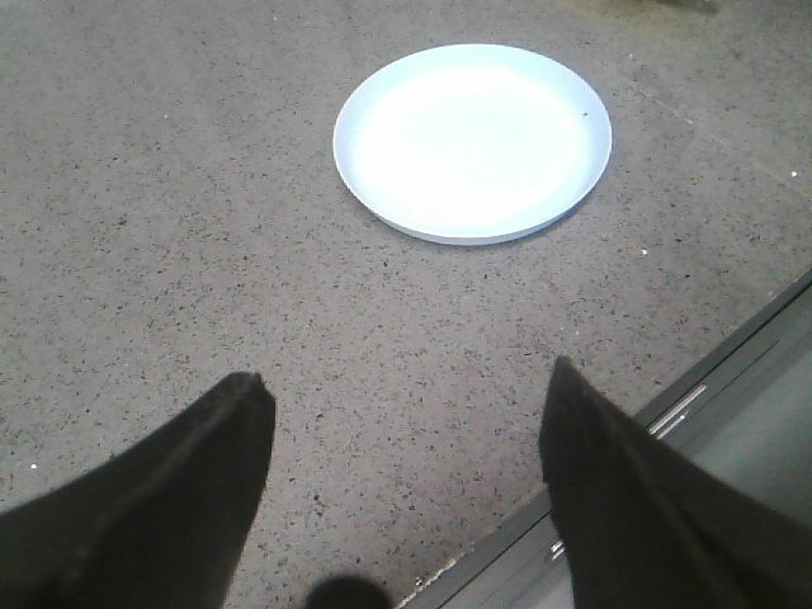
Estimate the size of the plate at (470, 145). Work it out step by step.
True size ≈ 18.2 cm
Edges: (334, 144), (610, 144)
Apparent size = 610 - 334 = 276 px
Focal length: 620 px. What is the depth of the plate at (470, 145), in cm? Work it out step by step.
Depth = focal length * true size / apparent size = 620 * 18.2 / 276 = 40.9 cm
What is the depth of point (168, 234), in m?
0.411
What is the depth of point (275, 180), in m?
0.431
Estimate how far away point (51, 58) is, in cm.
53.6
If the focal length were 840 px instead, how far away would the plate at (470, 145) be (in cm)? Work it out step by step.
Depth = focal length * true size / apparent size = 840 * 18.2 / 276 = 55.4 cm
